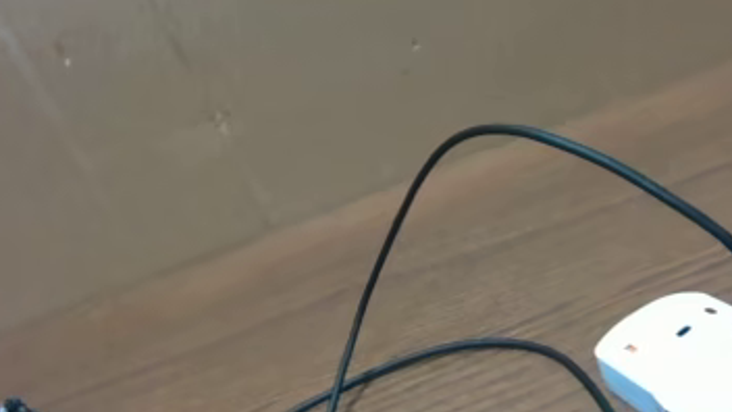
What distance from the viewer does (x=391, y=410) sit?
1.235 feet

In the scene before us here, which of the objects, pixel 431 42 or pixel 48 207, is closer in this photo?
pixel 431 42

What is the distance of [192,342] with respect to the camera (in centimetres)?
53.8

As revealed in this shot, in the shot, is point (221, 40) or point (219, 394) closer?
point (219, 394)

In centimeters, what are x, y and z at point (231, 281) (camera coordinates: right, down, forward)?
(-11.8, 6.7, 60.3)

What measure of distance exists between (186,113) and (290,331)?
244 mm

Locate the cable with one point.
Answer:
(360, 311)

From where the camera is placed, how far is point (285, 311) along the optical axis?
0.518 m

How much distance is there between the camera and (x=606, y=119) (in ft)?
1.869

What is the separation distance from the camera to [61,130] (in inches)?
24.87

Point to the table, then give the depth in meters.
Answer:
[450, 273], 0.469 meters

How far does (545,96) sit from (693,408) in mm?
405

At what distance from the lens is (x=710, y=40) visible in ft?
1.886

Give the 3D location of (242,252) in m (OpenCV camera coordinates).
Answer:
(-0.116, 0.044, 0.646)

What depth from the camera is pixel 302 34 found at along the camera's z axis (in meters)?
0.585

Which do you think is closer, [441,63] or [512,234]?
[512,234]

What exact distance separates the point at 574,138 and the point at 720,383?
356 millimetres

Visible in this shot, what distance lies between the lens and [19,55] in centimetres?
60.3

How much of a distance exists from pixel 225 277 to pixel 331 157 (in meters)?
0.146
